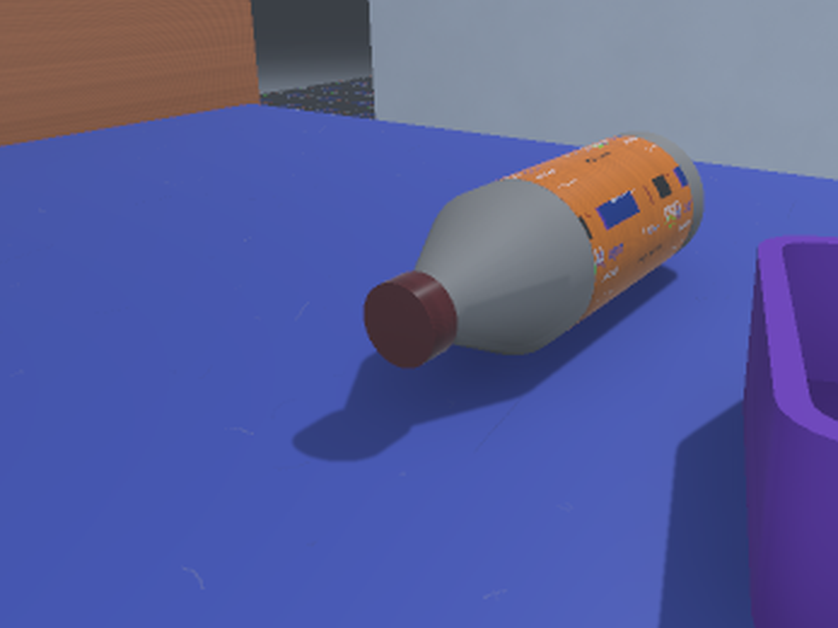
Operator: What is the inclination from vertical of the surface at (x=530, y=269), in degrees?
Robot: 21
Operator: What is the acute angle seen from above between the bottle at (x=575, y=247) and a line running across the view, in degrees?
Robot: 52
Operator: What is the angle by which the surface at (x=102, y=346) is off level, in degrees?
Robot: 0
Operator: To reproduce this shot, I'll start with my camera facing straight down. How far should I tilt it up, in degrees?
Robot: 67
